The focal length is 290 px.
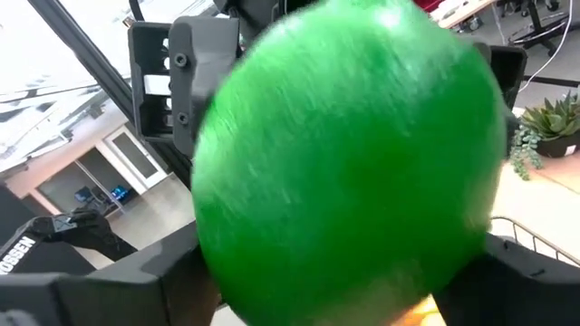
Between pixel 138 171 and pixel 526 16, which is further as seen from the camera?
pixel 138 171

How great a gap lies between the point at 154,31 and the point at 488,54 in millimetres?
151

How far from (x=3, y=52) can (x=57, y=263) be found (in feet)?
9.14

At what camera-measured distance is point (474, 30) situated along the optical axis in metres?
3.69

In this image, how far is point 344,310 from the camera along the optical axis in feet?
0.21

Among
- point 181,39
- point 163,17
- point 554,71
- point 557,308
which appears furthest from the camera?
point 163,17

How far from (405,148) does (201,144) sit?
0.04 m

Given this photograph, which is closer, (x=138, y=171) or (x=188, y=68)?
(x=188, y=68)

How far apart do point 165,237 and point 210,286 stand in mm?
20

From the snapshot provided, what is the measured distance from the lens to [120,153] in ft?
15.85

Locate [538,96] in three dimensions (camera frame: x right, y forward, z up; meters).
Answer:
(1.801, 2.111, 0.497)

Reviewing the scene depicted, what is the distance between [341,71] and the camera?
2.12 inches

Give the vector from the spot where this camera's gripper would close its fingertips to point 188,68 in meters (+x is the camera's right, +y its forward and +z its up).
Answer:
(-0.055, 0.019, 0.061)

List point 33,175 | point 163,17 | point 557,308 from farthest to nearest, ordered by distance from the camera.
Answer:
point 33,175
point 163,17
point 557,308

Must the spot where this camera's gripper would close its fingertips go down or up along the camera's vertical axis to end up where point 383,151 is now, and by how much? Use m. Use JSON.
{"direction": "up", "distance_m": 0.021}

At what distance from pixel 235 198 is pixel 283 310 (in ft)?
0.09

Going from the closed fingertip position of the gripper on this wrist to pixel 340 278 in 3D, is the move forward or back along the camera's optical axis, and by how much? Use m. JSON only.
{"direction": "back", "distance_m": 0.049}

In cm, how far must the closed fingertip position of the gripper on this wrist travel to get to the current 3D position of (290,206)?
5.4

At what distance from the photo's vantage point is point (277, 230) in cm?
5.9

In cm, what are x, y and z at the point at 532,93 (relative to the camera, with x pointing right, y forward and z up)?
(180.6, 217.2, 53.2)

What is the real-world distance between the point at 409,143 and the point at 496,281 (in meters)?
0.04

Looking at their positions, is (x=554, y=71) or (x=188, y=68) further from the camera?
(x=554, y=71)

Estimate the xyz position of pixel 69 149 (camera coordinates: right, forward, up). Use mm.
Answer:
(-3510, 4597, 235)

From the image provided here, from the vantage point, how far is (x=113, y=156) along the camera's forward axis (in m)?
4.80

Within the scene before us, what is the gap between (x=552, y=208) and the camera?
0.48m

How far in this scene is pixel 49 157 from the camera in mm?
4492

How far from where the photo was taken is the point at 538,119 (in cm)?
52.9
